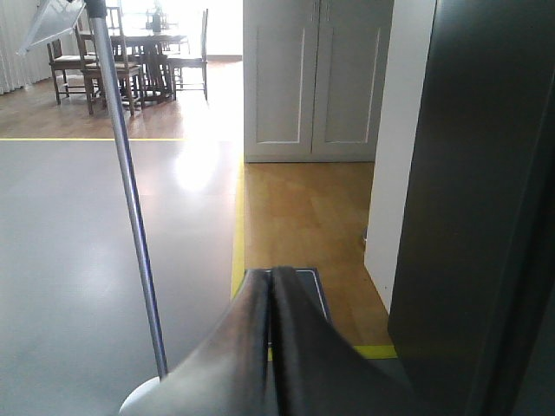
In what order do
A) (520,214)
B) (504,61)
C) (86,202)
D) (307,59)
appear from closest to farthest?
(520,214) < (504,61) < (86,202) < (307,59)

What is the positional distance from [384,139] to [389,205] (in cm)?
24.5

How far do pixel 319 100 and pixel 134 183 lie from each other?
2202mm

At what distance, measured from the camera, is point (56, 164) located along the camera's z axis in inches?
112.29

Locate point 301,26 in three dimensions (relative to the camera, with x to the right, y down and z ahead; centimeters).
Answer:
(21.2, -103.2, 269.5)

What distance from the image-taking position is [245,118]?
2.90m

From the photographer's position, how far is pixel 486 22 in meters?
0.85

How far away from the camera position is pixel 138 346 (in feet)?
4.57

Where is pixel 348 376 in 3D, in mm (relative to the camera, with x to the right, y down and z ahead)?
(13, 29, 68)

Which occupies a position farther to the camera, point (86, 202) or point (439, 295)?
point (86, 202)

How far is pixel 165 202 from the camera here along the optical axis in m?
2.34

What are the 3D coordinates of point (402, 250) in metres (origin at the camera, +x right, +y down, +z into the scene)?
(0.406, 0.175, 1.296)

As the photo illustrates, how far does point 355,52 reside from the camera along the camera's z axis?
2772 mm

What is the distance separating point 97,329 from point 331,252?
3.188 feet

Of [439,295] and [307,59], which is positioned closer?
[439,295]

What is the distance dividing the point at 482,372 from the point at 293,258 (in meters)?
1.45

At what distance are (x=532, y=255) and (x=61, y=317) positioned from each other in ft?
5.12

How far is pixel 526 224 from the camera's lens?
1.037ft

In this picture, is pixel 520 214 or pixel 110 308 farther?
pixel 110 308

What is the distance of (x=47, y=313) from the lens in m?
1.54

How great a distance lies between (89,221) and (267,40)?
4.991 ft

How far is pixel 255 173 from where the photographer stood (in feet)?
8.88

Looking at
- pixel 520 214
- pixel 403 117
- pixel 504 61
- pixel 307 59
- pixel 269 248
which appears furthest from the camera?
pixel 307 59
